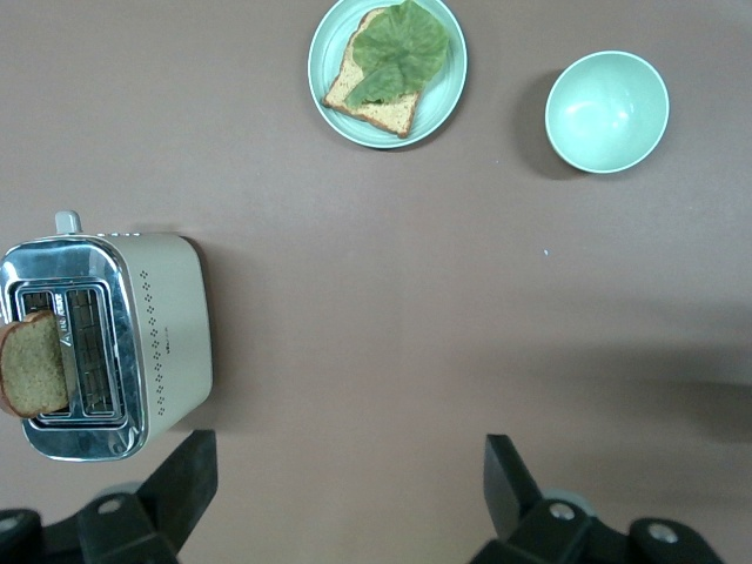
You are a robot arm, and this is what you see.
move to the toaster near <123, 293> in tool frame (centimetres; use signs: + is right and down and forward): [-26.1, -2.8, +31.8]
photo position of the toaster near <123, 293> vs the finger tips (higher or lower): higher
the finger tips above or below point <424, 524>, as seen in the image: above
